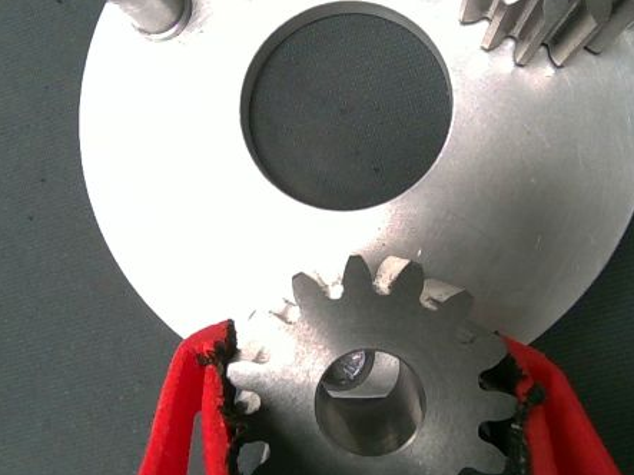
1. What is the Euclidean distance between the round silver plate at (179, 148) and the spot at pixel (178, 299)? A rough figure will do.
approximately 4 centimetres
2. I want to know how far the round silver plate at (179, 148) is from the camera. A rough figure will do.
approximately 13 centimetres
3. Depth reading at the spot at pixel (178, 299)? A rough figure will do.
approximately 13 centimetres
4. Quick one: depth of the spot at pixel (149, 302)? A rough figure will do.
approximately 13 centimetres
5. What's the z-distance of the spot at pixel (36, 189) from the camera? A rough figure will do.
approximately 14 centimetres
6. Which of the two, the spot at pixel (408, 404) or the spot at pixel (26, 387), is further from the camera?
the spot at pixel (26, 387)
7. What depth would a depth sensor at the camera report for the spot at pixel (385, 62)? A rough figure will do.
approximately 13 centimetres
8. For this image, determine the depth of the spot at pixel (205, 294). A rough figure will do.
approximately 13 centimetres
